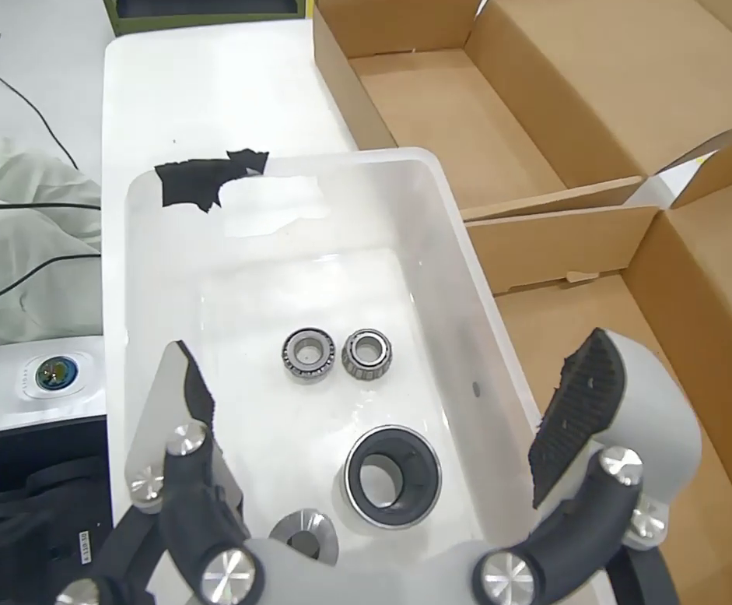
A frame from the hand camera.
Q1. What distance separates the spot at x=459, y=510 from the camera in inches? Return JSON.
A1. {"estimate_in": 9.3}

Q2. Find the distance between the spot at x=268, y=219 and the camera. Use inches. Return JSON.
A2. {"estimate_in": 11.0}

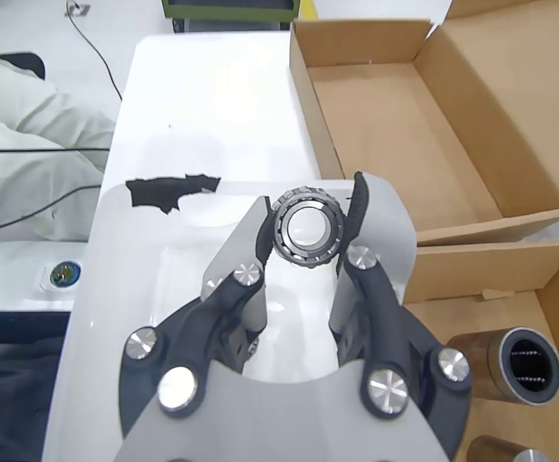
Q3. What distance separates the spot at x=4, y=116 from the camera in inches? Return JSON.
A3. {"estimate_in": 19.1}

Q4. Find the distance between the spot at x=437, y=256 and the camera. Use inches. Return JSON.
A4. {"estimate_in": 8.5}

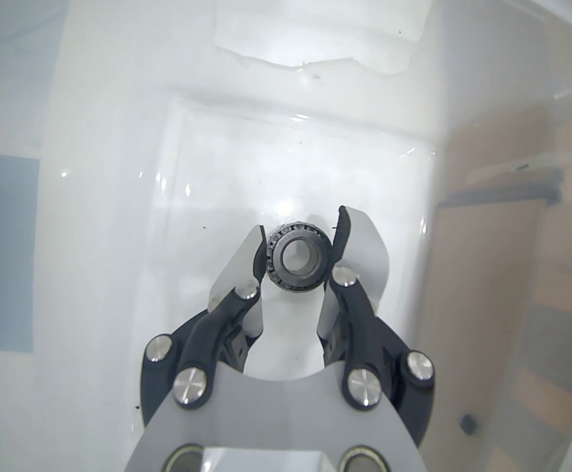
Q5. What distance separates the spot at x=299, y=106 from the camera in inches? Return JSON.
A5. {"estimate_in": 5.3}

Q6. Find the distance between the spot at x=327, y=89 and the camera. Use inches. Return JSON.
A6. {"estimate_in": 5.4}

